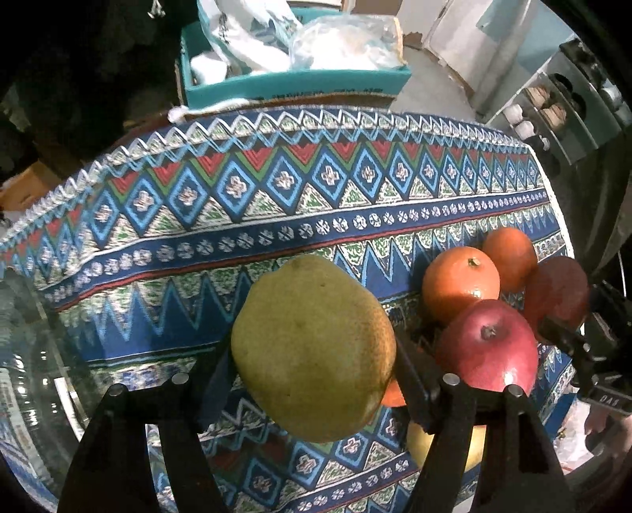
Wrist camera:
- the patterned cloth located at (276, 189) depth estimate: 0.17m
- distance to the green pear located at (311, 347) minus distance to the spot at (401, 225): -0.12m
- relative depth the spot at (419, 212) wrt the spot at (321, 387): 0.13m
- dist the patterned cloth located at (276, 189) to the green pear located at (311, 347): 0.13m
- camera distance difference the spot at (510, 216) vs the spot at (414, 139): 0.03m
